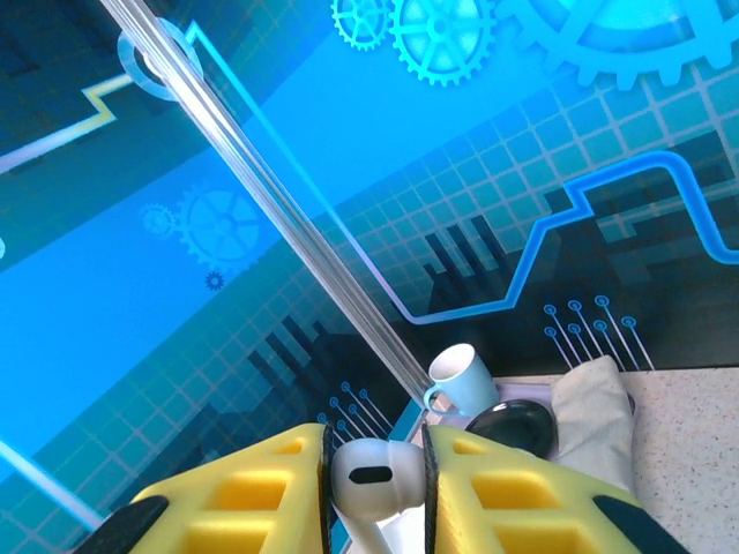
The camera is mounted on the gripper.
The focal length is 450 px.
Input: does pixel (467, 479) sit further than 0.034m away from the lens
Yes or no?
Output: Yes.
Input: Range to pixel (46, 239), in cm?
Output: Approximately 58.4cm.
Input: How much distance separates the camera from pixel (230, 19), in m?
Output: Approximately 0.641m.
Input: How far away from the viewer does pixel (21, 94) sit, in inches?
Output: Approximately 23.6in.
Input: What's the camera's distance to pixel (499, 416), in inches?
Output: Approximately 27.0in.
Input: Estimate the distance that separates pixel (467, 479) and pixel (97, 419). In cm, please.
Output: Approximately 64.6cm.
